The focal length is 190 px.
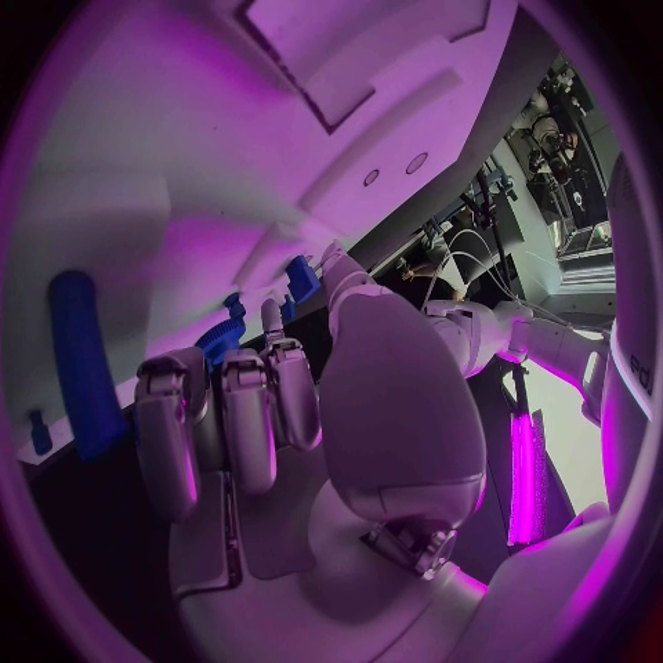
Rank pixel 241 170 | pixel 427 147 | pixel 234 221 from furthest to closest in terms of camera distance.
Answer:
pixel 427 147 → pixel 234 221 → pixel 241 170

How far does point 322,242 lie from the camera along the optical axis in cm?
15.3

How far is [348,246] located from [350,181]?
4.99 inches

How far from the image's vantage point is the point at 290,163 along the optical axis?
0.227ft

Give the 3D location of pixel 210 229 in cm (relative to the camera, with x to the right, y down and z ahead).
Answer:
(-5.2, -3.6, 7.0)

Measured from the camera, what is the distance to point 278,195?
0.082 metres

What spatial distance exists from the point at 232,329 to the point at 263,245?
0.311 ft

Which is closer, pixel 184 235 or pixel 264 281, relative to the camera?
pixel 184 235

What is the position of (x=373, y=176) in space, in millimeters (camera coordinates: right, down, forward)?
(31, -82, 105)

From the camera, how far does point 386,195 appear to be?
146 millimetres

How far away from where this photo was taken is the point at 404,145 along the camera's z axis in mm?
89

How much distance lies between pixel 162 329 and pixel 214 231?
0.072 m

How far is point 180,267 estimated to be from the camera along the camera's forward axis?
71 mm

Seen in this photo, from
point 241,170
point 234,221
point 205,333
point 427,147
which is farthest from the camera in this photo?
point 205,333

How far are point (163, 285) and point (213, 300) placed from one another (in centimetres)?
5.4

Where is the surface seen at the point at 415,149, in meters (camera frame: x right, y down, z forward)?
(0.061, -0.101, 0.098)

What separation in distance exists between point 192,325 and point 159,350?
1.31 inches

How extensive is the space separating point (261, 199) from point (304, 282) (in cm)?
6.6

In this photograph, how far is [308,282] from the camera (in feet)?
0.449

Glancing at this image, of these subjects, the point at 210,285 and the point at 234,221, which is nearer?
the point at 234,221

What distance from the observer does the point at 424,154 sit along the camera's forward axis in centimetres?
10.9

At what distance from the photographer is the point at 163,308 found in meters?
0.082

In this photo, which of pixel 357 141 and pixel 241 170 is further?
pixel 357 141
